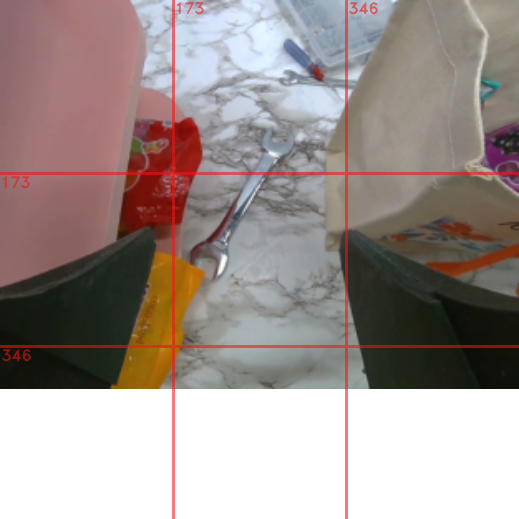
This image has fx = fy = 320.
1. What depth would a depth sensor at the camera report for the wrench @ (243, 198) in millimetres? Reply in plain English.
From the viewpoint of this photo, the wrench @ (243, 198) is 409mm away.
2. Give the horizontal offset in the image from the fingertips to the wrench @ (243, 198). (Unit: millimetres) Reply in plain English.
Measured left/right from the fingertips, the wrench @ (243, 198) sits 17mm to the left.
